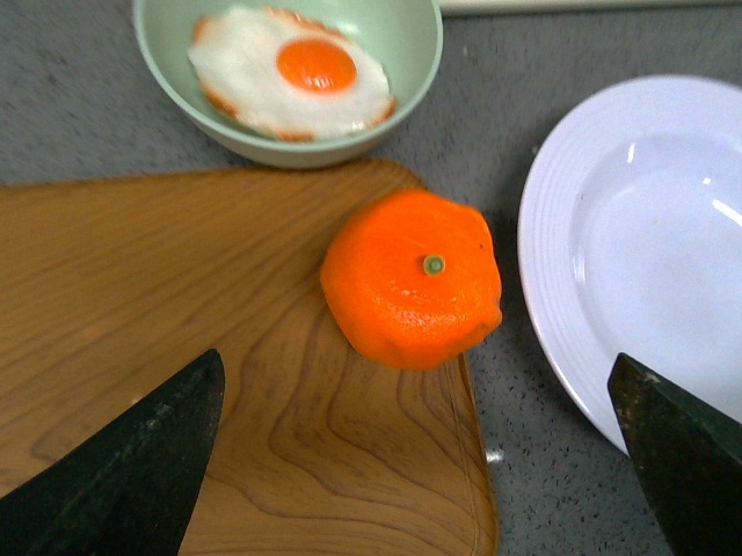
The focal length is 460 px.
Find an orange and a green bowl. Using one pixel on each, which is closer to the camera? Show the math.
Orange: at (410, 275), depth ≈ 16.6 cm
Green bowl: at (400, 31), depth ≈ 23.5 cm
Comparison: 16.6 < 23.5
Answer: orange
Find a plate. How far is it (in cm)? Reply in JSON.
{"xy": [630, 222], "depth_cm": 25.6}
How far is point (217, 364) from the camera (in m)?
0.10
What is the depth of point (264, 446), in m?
0.19
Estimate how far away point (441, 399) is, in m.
0.21
